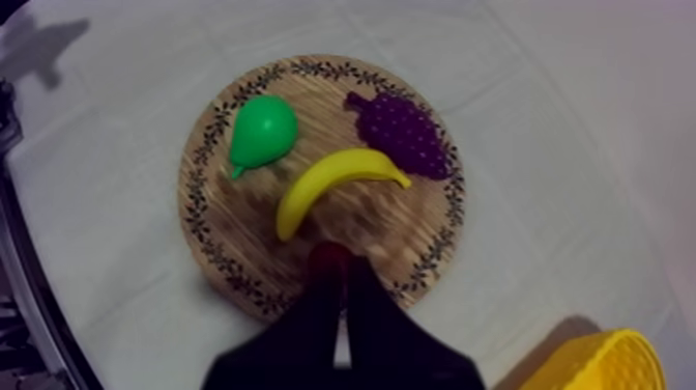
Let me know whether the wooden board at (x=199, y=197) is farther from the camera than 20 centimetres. Yes.
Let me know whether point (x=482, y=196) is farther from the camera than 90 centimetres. No.
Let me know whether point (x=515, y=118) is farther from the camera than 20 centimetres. Yes.
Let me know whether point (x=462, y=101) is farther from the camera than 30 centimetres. Yes.
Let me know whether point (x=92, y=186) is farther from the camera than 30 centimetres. Yes.
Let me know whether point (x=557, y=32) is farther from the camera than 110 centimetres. No.
